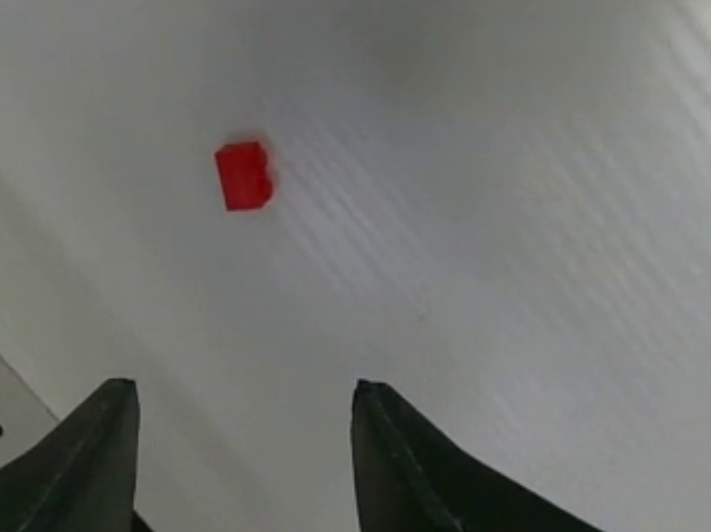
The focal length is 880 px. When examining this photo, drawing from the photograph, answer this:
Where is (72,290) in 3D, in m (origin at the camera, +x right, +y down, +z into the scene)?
(-0.084, 0.007, 0.253)

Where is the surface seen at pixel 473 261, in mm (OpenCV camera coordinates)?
(29, -1, 222)

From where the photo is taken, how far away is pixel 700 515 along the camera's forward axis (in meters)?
0.238

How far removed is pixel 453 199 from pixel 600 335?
5.0 cm

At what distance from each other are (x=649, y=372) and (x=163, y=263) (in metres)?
0.130

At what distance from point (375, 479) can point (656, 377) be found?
125 mm

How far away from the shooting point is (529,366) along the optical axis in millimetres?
231

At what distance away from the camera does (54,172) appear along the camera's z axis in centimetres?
23.8

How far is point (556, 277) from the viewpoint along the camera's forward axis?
220 mm

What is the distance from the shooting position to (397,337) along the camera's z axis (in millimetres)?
236

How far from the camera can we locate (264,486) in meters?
0.268

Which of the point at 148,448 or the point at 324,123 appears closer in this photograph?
the point at 324,123

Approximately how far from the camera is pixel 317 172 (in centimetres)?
22.1

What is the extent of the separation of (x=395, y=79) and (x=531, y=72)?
1.20 inches

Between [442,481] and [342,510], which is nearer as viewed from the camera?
[442,481]

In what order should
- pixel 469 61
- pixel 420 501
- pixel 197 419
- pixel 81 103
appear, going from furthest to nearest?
pixel 197 419, pixel 81 103, pixel 469 61, pixel 420 501

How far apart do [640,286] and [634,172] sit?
0.093 feet

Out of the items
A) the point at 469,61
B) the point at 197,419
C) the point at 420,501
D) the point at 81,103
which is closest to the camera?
the point at 420,501

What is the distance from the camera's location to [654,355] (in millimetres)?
223

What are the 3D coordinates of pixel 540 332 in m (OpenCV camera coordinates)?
(0.046, 0.017, 0.227)

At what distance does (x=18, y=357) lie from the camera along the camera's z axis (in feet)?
0.883

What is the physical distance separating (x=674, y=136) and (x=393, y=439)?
119 millimetres

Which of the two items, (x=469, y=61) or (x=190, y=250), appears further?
(x=190, y=250)
